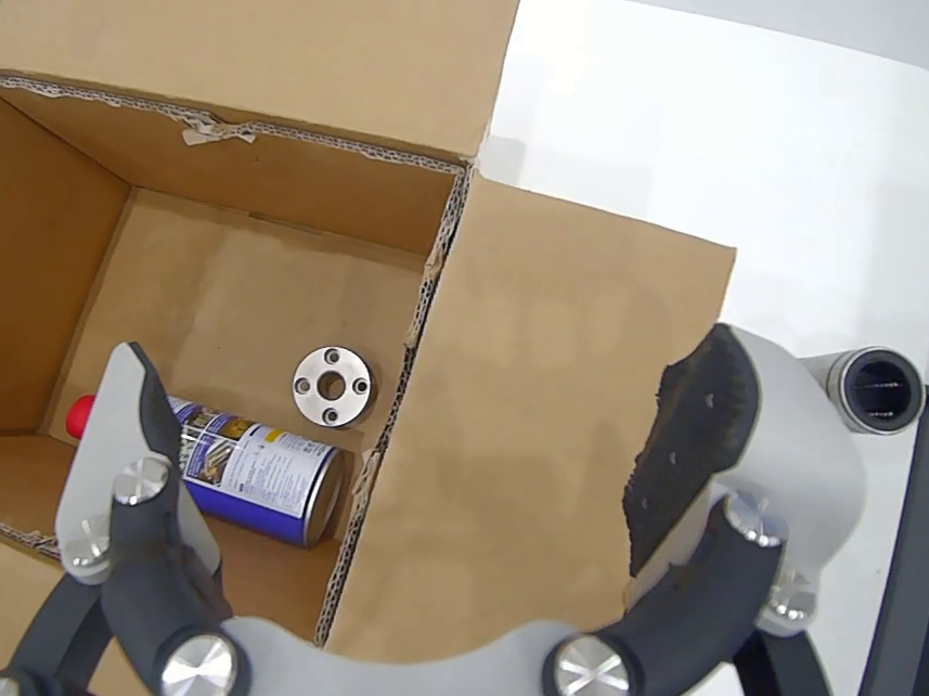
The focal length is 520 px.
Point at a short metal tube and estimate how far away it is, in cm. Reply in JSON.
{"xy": [869, 388], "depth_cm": 31.0}
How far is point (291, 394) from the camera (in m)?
0.391
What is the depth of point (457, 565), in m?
0.216
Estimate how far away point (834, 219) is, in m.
0.380
